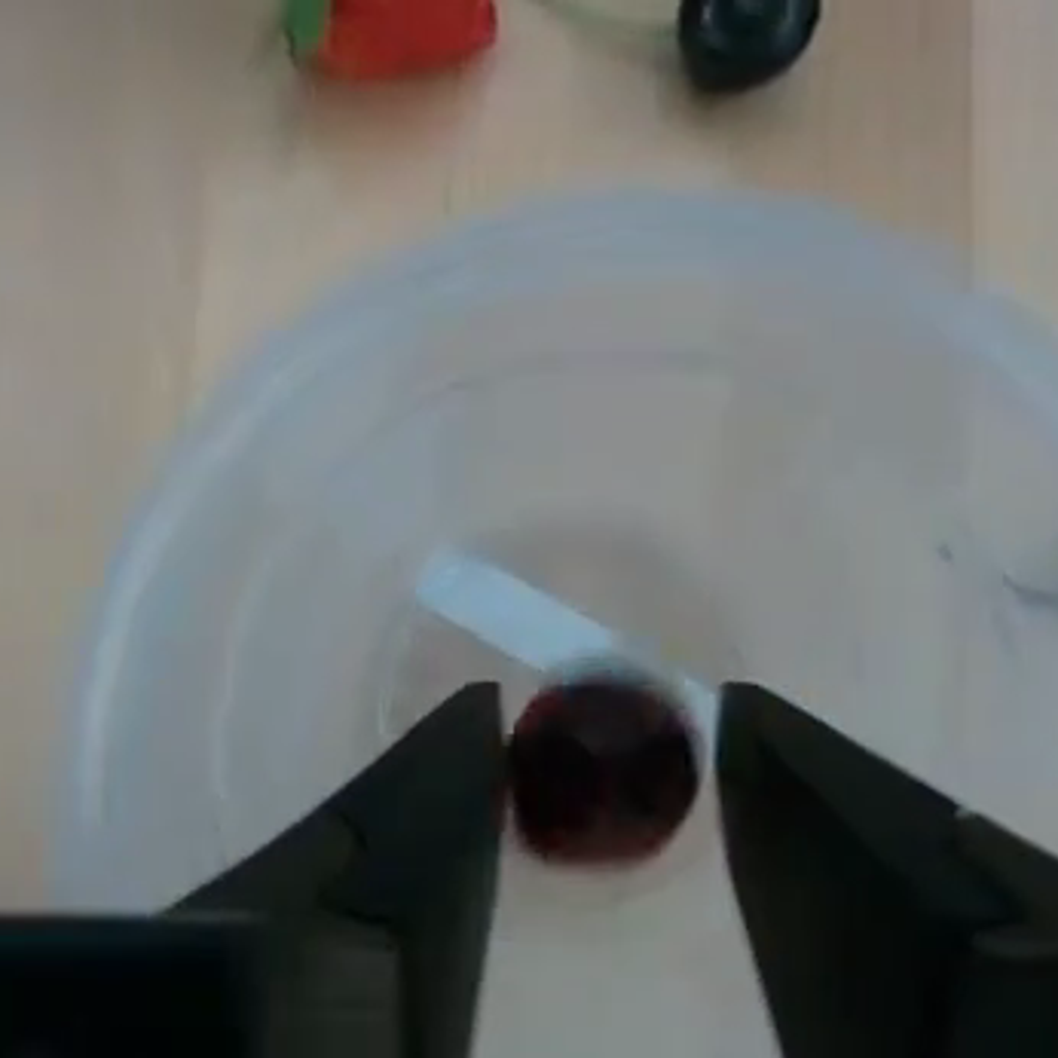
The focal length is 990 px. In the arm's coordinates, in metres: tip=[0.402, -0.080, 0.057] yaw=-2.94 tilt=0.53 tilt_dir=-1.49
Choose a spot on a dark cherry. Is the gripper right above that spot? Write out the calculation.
Dark cherry: at (606, 738)
Spot straight below the gripper: (614, 733)
Offset right in the picture ≈ -0.003 m
Offset up in the picture ≈ 0.000 m
Picture right, in the arm's axes = (cos(yaw), sin(yaw)) = (cos(-2.94), sin(-2.94)) = (-0.980, -0.200)
Picture up, in the arm's axes = (-sin(yaw), cos(yaw)) = (0.200, -0.980)
Move = offset right × picture right + offset up × picture up = -0.003 × (-0.980, -0.200) + 0.000 × (0.200, -0.980) = (0.003, 0.001) m
New position = tip + move = (0.402, -0.080) + (0.003, 0.001) = (0.405, -0.079) m
Distance to move = √(0.003² + 0.001²) = 0.003 m
Lined up (within 0.02 m)? 0.003 < 0.02, so yes
